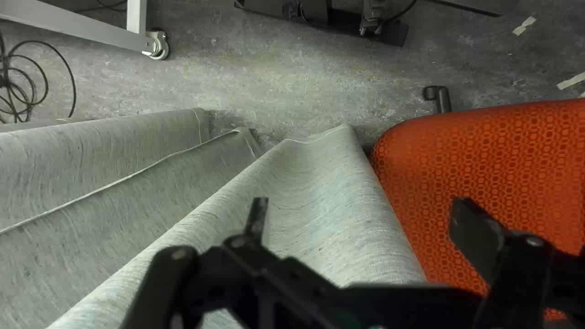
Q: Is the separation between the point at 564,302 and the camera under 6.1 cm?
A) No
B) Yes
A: A
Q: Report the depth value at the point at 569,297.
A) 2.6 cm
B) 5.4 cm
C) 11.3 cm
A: C
